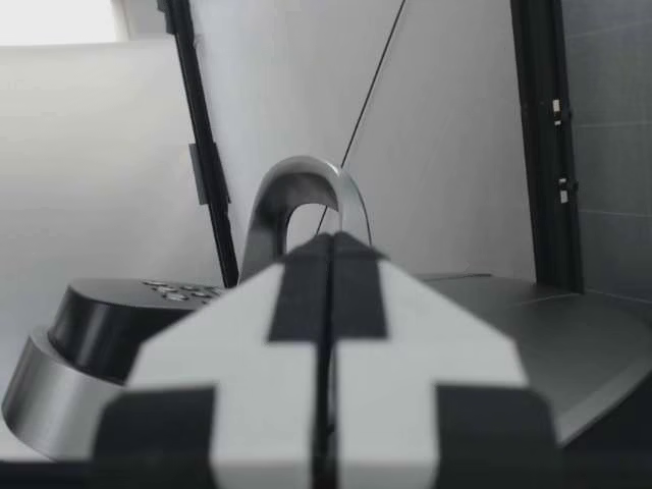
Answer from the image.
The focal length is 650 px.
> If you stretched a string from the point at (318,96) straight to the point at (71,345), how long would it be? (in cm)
41.4 cm or so.
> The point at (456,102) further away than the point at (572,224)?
yes
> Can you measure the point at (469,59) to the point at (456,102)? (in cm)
Looks like 3.1 cm.
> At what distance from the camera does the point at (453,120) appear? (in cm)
Maybe 46.3 cm.
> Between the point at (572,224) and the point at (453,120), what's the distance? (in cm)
Around 12.8 cm.
